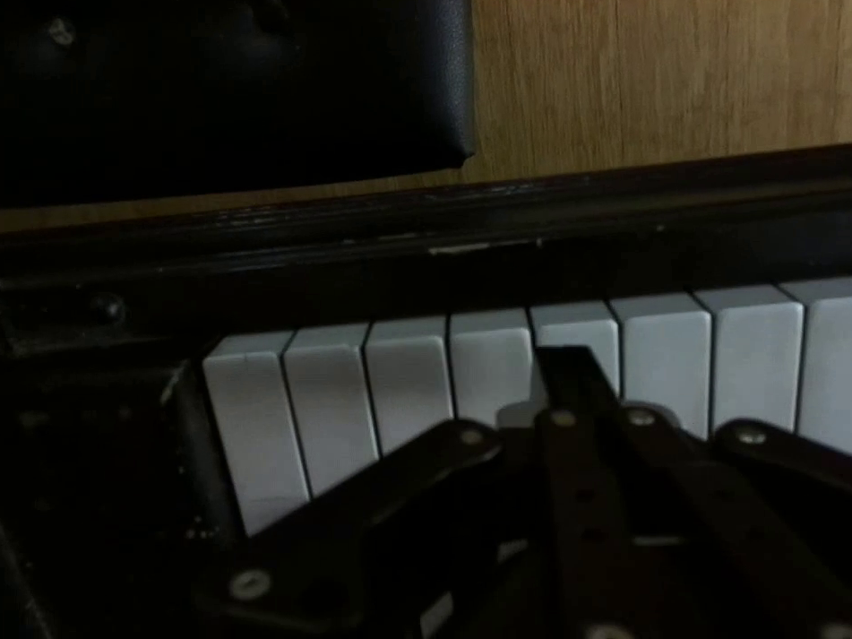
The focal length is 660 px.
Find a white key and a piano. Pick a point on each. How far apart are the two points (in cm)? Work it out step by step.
White key: pixel (241, 364), depth ≈ 18.0 cm
Piano: pixel (145, 375), depth ≈ 17.7 cm
Difference across the image ≈ 2.5 cm
Depth difference = 18.0 − 17.7 = 0.3 cm
Straight-line distance = √(difference across the image² + depth difference²) = √(2.5² + 0.3²) = 2.5 cm
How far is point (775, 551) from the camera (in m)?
0.084
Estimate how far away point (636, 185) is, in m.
0.212
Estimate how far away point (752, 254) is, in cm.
18.3
